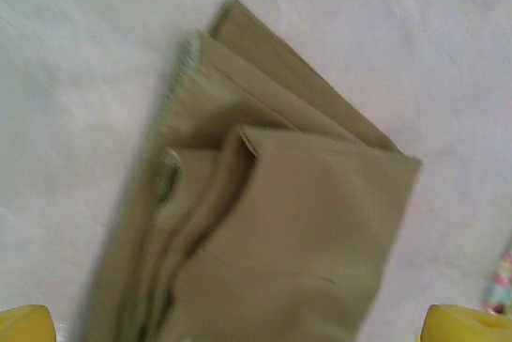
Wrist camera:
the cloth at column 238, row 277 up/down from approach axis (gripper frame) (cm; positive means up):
-7
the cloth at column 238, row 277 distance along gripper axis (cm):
11
